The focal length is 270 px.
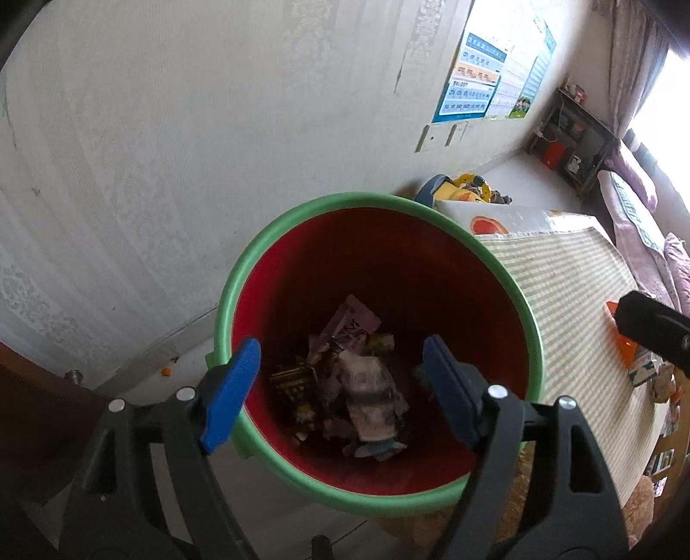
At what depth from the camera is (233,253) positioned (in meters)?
0.477

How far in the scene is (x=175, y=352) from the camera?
54.4 centimetres

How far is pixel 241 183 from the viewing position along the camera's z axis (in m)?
0.376

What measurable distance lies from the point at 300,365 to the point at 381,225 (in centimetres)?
16.6

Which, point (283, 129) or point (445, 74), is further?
point (445, 74)

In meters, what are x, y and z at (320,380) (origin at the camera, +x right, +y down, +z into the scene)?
(-0.025, 0.122, 0.274)

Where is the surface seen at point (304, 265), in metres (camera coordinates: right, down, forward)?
(-0.036, -0.004, 0.251)

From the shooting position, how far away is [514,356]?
0.178 m

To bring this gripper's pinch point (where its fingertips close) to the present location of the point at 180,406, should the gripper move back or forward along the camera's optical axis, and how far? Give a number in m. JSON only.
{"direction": "back", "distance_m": 0.070}

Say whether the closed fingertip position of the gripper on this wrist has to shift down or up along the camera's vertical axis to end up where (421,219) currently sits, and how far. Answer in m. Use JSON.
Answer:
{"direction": "up", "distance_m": 0.083}

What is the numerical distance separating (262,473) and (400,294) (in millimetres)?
529

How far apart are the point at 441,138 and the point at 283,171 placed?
53.6cm

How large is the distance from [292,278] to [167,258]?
0.876 ft

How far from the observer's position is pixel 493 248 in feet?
0.881

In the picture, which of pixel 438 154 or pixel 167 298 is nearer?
pixel 167 298

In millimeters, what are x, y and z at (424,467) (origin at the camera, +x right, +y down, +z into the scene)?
(64, 154, 157)

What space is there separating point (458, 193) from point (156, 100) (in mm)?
808

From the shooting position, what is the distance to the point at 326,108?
0.371m

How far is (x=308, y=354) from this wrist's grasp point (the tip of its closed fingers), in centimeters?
18.6

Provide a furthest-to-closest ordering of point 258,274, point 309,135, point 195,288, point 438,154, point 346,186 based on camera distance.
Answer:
point 438,154 → point 346,186 → point 195,288 → point 309,135 → point 258,274

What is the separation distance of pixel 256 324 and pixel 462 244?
0.649 ft

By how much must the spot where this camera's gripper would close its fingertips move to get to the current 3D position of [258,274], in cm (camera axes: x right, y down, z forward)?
(-6.5, -3.2, 6.6)

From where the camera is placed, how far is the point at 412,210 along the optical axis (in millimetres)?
235

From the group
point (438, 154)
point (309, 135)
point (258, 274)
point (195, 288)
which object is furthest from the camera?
point (438, 154)

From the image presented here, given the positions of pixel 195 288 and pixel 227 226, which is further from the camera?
pixel 195 288

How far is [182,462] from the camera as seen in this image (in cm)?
4.1

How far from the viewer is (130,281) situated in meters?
0.331
